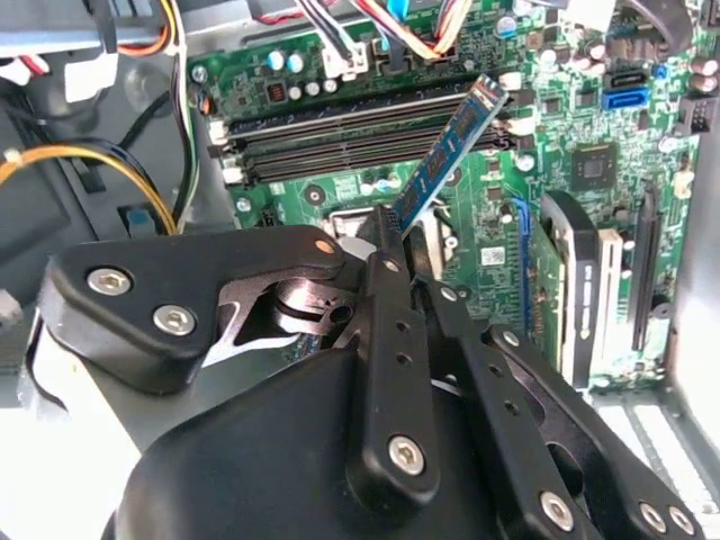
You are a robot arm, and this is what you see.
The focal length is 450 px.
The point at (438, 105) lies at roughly 0.21 metres from the camera.
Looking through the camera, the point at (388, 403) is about 0.07 metres away.
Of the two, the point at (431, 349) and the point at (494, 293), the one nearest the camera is the point at (431, 349).
